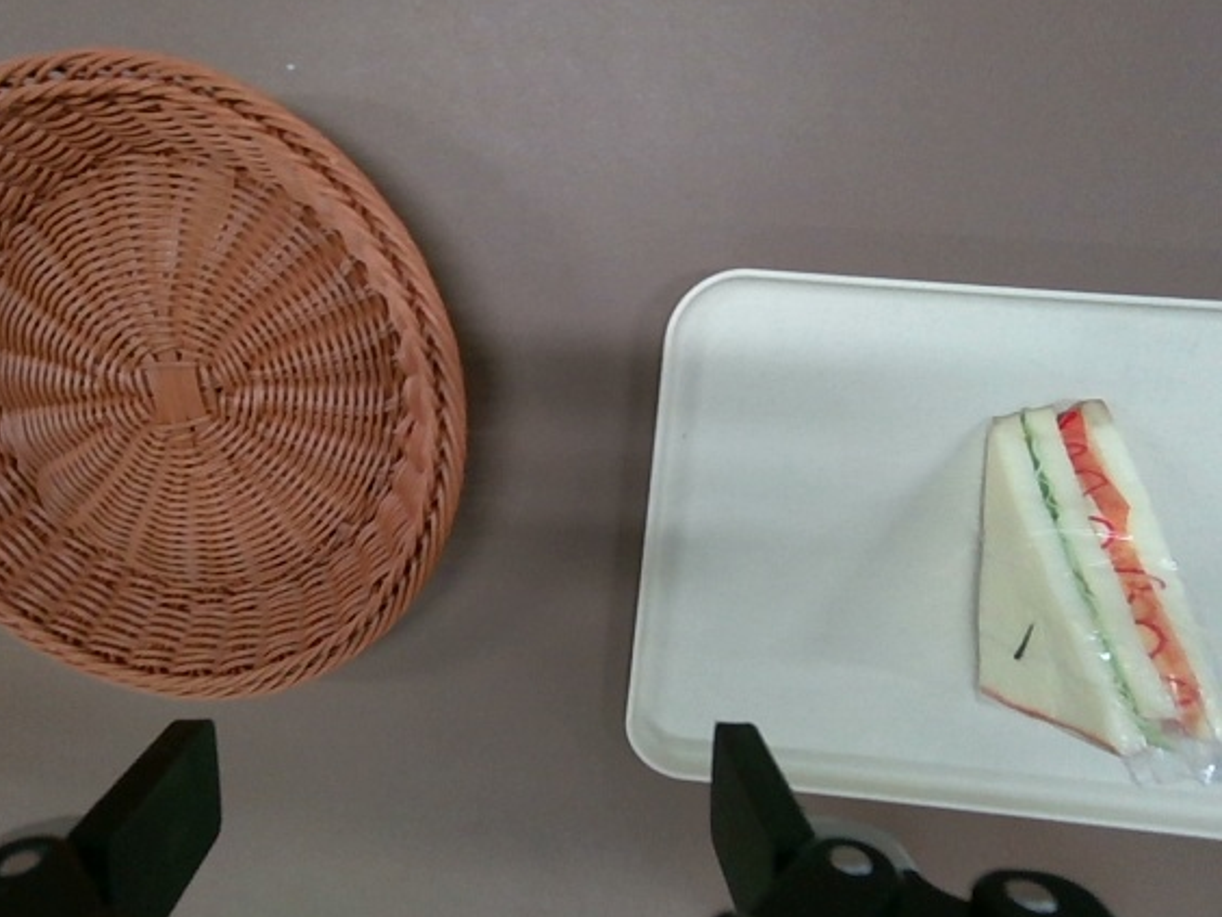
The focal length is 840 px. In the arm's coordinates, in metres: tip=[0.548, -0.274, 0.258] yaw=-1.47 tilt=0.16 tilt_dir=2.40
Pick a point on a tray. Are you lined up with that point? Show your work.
Tray: pixel (828, 402)
Going straight down, the gripper lands at: (568, 428)
Error right in the picture ~ 0.121 m
Error up in the picture ~ 0.015 m
Picture right, in the arm's axes = (cos(yaw), sin(yaw)) = (cos(-1.47), sin(-1.47)) = (0.101, -0.995)
Picture up, in the arm's axes = (-sin(yaw), cos(yaw)) = (0.995, 0.101)
Move = error right * picture right + error up * picture up = 0.121 * (0.101, -0.995) + 0.015 * (0.995, 0.101) = (0.027, -0.119) m
Target = tip + move = (0.548, -0.274) + (0.027, -0.119) = (0.575, -0.393) m
Length of the move = sqrt(0.027**2 + (-0.119)**2) = 0.122 m
Lined up (within 0.02 m)? 0.122 >= 0.02, so no
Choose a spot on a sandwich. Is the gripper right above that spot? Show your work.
Sandwich: pixel (1088, 636)
Going straight down, the gripper lands at: (568, 428)
Error right in the picture ~ 0.211 m
Error up in the picture ~ -0.064 m
Picture right, in the arm's axes = (cos(yaw), sin(yaw)) = (cos(-1.47), sin(-1.47)) = (0.101, -0.995)
Picture up, in the arm's axes = (-sin(yaw), cos(yaw)) = (0.995, 0.101)
Move = error right * picture right + error up * picture up = 0.211 * (0.101, -0.995) + (-0.064) * (0.995, 0.101) = (-0.042, -0.216) m
Target = tip + move = (0.548, -0.274) + (-0.042, -0.216) = (0.506, -0.490) m
Length of the move = sqrt((-0.042)**2 + (-0.216)**2) = 0.220 m
Lined up (within 0.02 m)? 0.220 >= 0.02, so no
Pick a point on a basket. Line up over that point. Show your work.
Basket: pixel (150, 347)
Going straight down, the gripper lands at: (568, 428)
Error right in the picture ~ -0.201 m
Error up in the picture ~ 0.041 m
Picture right, in the arm's axes = (cos(yaw), sin(yaw)) = (cos(-1.47), sin(-1.47)) = (0.101, -0.995)
Picture up, in the arm's axes = (-sin(yaw), cos(yaw)) = (0.995, 0.101)
Move = error right * picture right + error up * picture up = -0.201 * (0.101, -0.995) + 0.041 * (0.995, 0.101) = (0.020, 0.204) m
Target = tip + move = (0.548, -0.274) + (0.020, 0.204) = (0.568, -0.070) m
Length of the move = sqrt(0.020**2 + 0.204**2) = 0.205 m
Already lined up (within 0.02 m)? 0.205 >= 0.02, so no
